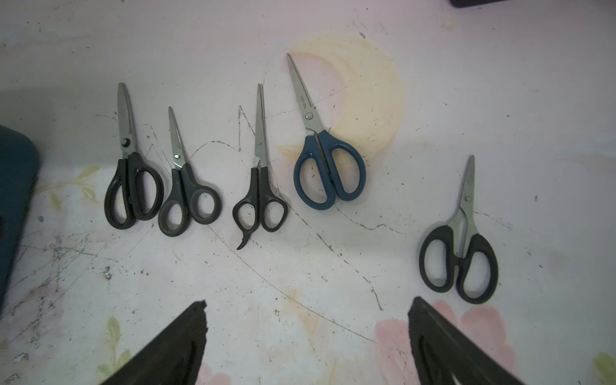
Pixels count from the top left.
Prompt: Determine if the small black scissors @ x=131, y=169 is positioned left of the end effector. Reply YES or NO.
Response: YES

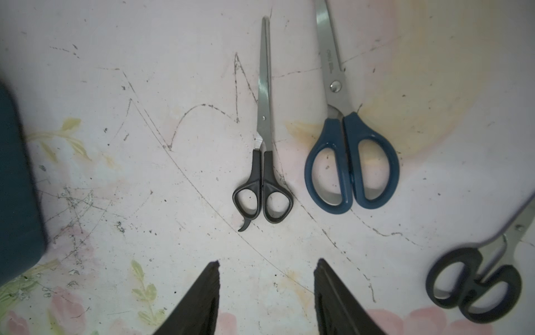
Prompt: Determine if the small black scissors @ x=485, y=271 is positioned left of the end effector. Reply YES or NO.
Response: NO

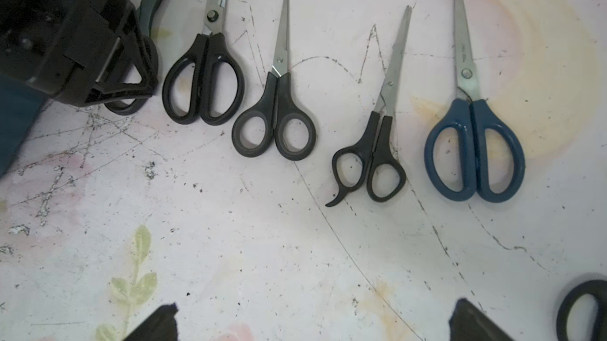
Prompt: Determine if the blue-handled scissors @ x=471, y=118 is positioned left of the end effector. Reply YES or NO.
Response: NO

